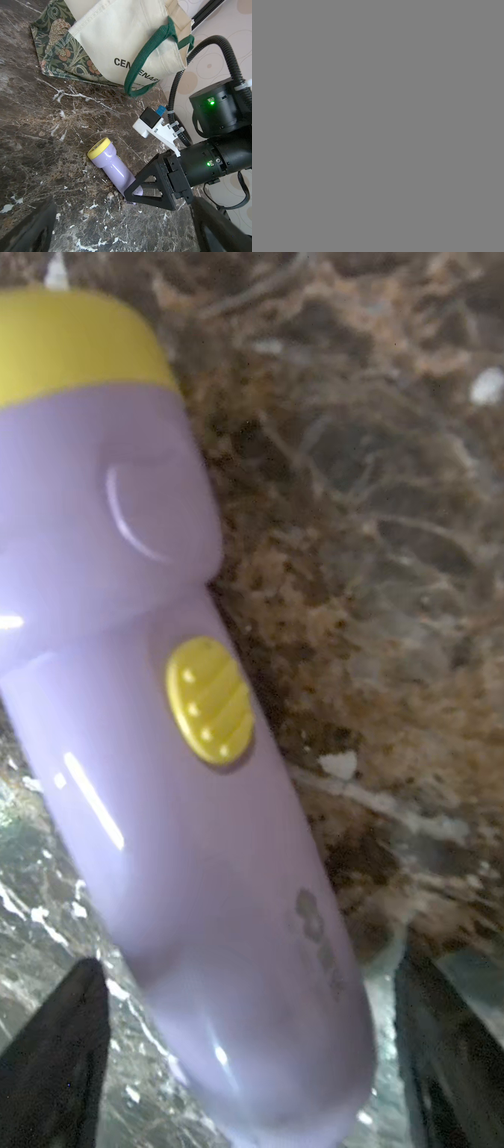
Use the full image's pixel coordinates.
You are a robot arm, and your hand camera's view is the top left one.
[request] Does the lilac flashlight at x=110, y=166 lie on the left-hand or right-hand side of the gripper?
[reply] left
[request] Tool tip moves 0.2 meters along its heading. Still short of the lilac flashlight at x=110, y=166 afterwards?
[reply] no
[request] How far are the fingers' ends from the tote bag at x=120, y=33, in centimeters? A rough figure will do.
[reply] 23 centimeters
